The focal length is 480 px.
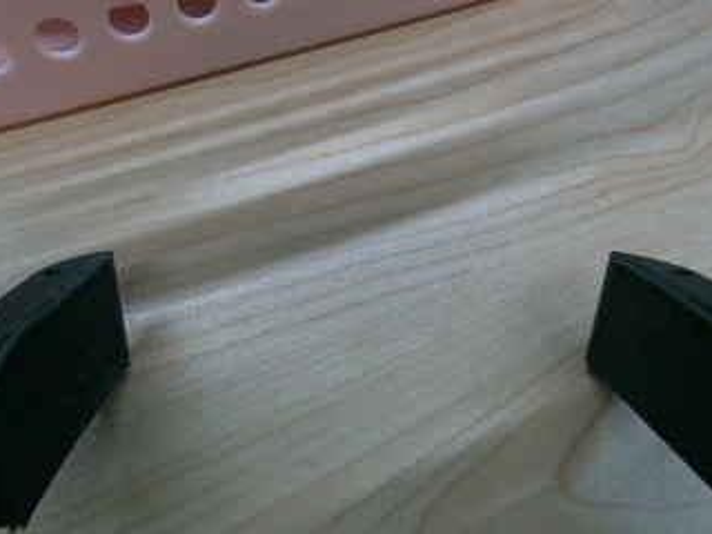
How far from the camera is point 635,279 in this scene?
0.257 ft

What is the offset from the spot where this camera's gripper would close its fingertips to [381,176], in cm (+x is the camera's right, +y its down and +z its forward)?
(0.5, -2.8, 0.1)

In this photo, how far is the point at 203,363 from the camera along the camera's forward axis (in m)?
0.093

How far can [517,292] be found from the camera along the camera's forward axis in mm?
105

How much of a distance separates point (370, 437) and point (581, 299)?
0.053 metres

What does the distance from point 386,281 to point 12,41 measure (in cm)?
9.1

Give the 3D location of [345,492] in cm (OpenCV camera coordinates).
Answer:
(-0.2, 4.1, 8.6)

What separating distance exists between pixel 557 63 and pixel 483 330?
8.0 centimetres

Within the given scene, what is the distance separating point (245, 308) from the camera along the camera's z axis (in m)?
0.098

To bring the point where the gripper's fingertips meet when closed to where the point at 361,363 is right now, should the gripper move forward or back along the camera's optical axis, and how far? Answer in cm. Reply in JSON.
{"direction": "back", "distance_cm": 1.7}

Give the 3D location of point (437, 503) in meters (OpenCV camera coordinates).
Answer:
(0.014, 0.042, 0.087)

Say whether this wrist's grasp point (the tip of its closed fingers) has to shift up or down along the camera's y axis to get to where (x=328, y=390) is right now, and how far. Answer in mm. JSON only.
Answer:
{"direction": "down", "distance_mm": 17}

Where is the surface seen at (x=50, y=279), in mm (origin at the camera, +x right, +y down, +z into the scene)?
(-48, 2, 71)

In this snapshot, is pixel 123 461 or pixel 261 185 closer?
pixel 123 461

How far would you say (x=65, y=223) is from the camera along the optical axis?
0.335 feet

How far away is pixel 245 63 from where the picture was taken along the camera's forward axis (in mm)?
124

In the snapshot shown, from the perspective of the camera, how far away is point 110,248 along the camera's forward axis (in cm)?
10.1

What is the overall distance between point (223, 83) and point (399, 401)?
3.50 inches

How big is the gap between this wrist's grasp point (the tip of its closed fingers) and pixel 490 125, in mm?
53

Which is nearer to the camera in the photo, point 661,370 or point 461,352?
point 661,370

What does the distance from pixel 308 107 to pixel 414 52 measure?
35 mm

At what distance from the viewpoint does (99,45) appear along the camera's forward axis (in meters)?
0.100

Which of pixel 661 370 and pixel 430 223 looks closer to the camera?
pixel 661 370

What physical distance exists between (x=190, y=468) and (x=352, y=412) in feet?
0.103

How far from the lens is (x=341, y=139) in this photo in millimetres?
117
